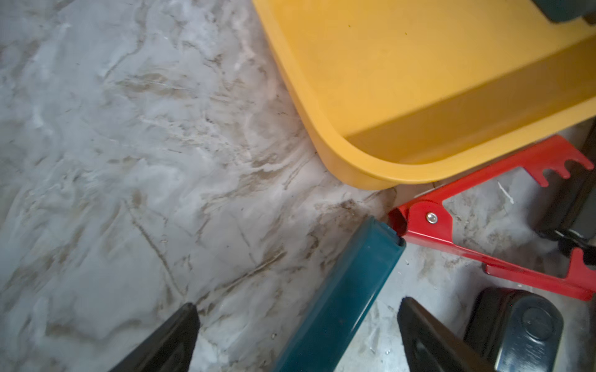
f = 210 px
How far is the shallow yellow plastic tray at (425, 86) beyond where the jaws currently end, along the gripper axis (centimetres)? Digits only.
13.8
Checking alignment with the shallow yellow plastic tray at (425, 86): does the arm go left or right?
right
